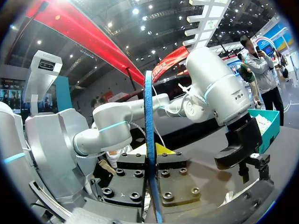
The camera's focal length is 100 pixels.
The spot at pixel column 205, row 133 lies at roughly 2.4 metres from the camera.
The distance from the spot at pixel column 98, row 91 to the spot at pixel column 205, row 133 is 6.9 metres.
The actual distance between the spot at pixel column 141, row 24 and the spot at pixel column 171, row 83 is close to 4.1 metres.
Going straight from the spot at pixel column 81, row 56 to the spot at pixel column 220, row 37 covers 9.4 metres.
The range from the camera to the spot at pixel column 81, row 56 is 4.1 metres.
